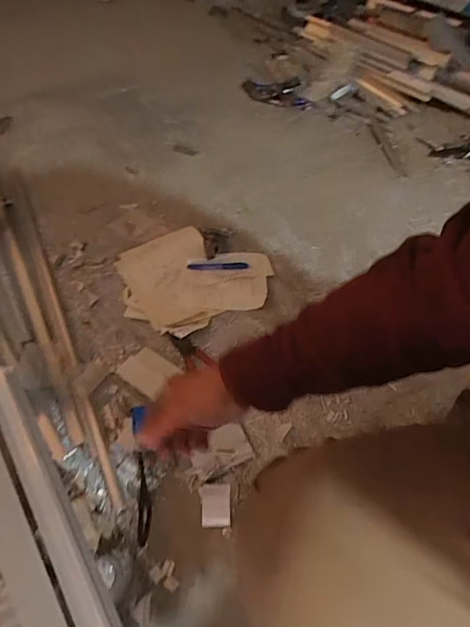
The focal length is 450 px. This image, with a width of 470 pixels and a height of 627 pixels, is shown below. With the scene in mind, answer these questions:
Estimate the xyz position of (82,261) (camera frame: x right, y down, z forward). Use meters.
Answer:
(-0.355, -0.121, 1.045)

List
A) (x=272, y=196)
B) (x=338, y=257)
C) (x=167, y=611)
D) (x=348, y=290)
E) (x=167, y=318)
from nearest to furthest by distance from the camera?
(x=348, y=290) < (x=167, y=611) < (x=167, y=318) < (x=338, y=257) < (x=272, y=196)

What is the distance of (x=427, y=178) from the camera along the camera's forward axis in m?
1.179

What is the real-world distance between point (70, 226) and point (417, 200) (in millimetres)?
869

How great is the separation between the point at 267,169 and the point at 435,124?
0.526 metres

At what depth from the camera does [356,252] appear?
1049mm

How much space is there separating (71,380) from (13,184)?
0.745 metres

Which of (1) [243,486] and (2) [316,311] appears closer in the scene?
(2) [316,311]

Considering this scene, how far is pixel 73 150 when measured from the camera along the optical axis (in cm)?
142.2

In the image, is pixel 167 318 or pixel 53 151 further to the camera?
pixel 53 151

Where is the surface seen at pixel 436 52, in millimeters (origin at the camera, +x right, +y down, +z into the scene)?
(648, -840, 1441)

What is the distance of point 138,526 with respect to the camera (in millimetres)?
664

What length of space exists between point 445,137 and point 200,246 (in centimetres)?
79.9

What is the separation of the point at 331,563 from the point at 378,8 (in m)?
2.086

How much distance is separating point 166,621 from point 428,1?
79.67 inches

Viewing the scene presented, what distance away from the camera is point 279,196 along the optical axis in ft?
3.871

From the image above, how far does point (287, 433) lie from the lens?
74.0 cm

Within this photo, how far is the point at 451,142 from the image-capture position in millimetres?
1271

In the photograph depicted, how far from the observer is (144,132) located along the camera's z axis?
1.455 meters

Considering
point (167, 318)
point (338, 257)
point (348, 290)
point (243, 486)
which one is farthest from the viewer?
point (338, 257)

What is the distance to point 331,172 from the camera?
1.235m

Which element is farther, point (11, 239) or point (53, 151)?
point (53, 151)

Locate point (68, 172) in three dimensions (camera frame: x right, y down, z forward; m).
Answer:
(-0.481, -0.406, 1.293)
